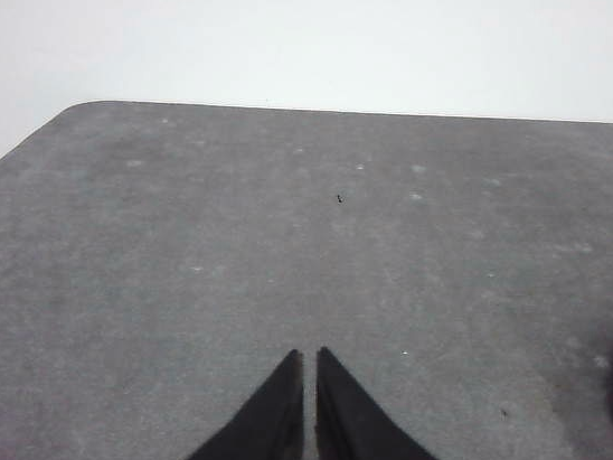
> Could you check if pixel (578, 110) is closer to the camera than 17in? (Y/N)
N.
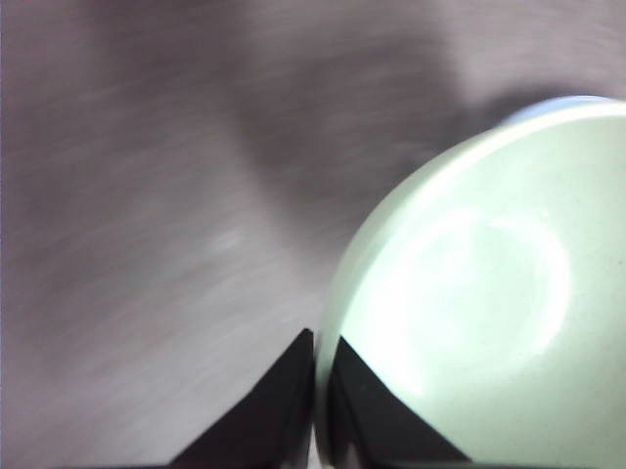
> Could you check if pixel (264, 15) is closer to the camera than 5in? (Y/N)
N.
